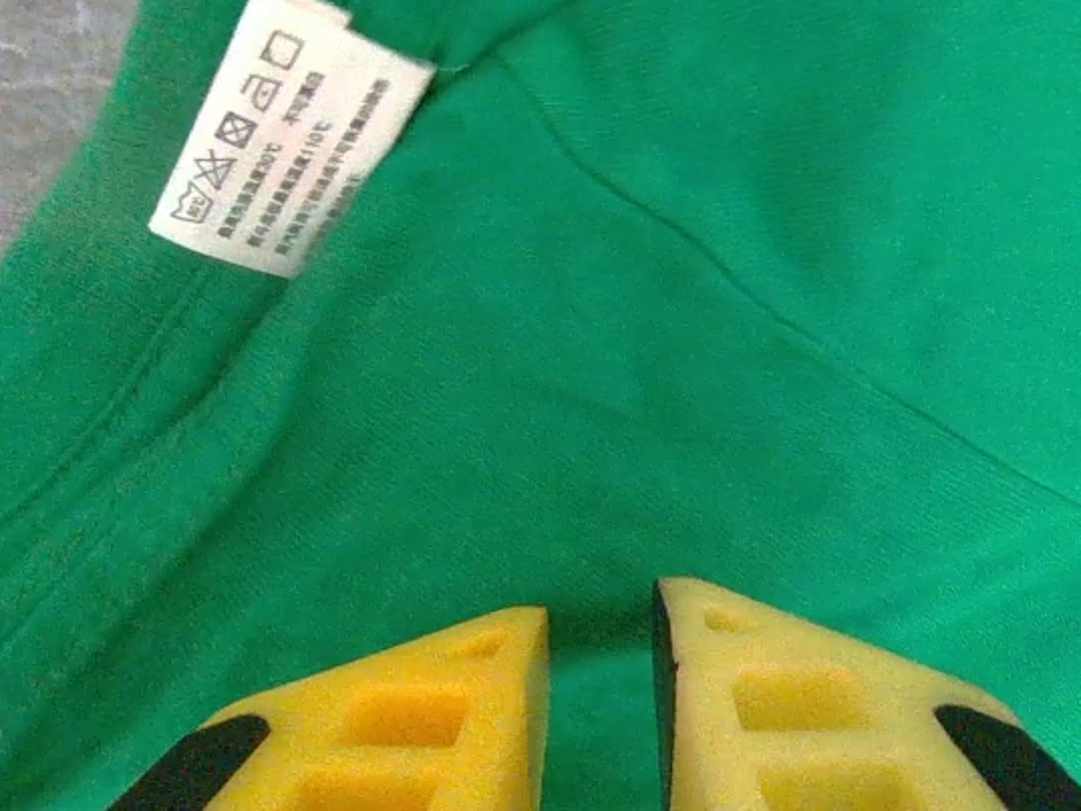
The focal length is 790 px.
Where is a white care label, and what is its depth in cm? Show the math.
Pixel: (290, 127)
Endpoints: (239, 264), (349, 17)
Size in pixels = √((349 - 239)² + (264 - 17)²) = 270 px
True size ≈ 3.1 cm
Depth = focal length × true size / size in pixels = 790 × 3.1 / 270 = 9.1 cm
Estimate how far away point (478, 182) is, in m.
0.09
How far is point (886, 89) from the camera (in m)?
0.09
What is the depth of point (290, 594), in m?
0.10
